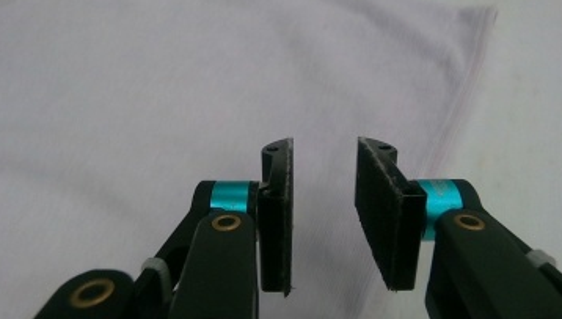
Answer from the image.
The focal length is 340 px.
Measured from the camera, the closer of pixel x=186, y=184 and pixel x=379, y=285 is pixel x=379, y=285.
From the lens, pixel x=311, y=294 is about 13 cm away.
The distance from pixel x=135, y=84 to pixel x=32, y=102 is 7 cm.
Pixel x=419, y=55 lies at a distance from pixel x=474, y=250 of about 17 cm.
